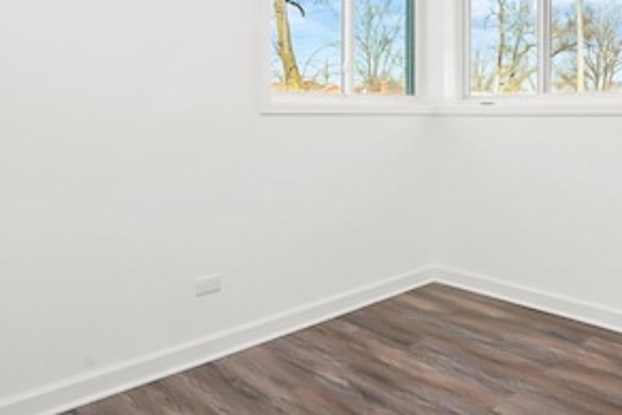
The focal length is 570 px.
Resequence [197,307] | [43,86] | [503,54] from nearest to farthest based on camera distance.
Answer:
[43,86] < [197,307] < [503,54]

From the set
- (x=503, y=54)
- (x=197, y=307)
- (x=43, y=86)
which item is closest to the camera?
(x=43, y=86)

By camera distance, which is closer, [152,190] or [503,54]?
[152,190]

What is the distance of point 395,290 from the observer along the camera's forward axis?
3.66 m

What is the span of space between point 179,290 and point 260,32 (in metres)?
1.27

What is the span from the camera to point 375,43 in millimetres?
3587

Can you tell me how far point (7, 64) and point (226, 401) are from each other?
152 cm

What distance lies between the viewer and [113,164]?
254 centimetres

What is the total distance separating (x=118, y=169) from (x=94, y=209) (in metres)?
0.18

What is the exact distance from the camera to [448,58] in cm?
369

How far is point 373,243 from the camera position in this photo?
354cm

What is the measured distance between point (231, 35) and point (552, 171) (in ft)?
6.23

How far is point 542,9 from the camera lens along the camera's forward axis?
3191 mm

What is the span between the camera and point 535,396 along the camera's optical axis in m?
2.31

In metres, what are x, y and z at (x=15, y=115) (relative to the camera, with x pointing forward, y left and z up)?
(2.30, 1.06, 0.36)

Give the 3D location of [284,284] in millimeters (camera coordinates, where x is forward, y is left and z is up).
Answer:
(3154, 107, -376)

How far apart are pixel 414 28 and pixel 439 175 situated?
1.04 metres

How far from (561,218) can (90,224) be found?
2.34 metres

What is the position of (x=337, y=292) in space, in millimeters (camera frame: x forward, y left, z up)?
(3396, -184, -464)

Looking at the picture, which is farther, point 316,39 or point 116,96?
point 316,39

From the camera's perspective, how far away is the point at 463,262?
3714 millimetres

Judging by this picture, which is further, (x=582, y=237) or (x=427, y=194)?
(x=427, y=194)

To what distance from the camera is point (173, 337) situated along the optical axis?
9.25 ft
